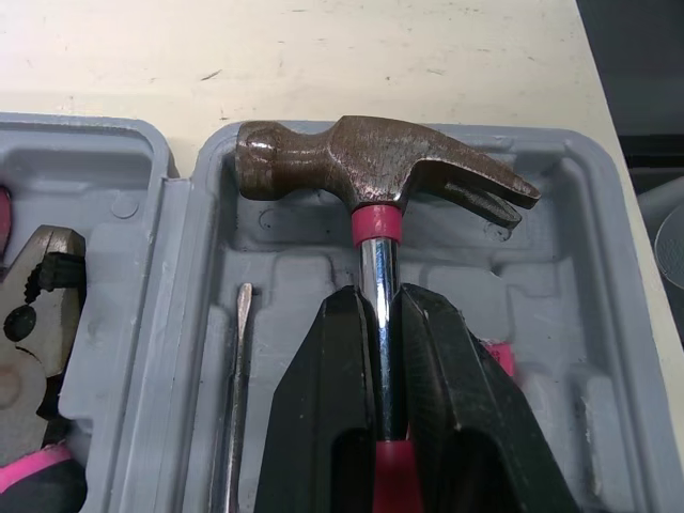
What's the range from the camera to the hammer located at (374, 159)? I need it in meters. Approximately 0.103 m.
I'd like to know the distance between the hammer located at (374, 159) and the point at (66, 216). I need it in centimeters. Approximately 9.9 cm.
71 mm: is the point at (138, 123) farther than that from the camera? Yes.
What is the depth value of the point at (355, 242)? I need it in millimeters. Approximately 104 mm.
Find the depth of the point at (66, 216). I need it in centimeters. Approximately 13.1 cm.
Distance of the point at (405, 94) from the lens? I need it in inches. Approximately 6.0 in.
